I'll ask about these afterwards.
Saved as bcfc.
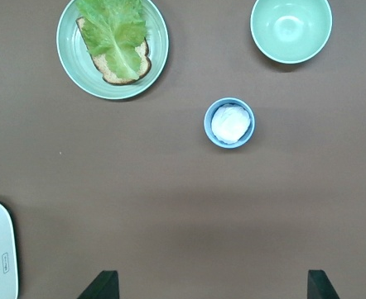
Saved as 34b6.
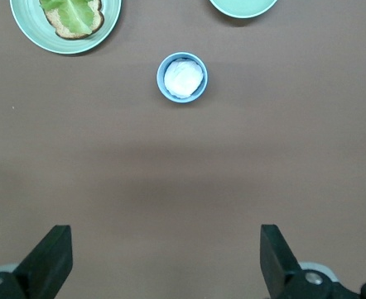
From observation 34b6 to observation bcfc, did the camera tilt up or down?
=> up
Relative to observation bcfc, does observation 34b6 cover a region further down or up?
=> down
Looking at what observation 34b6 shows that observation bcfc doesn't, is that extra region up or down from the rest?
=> down
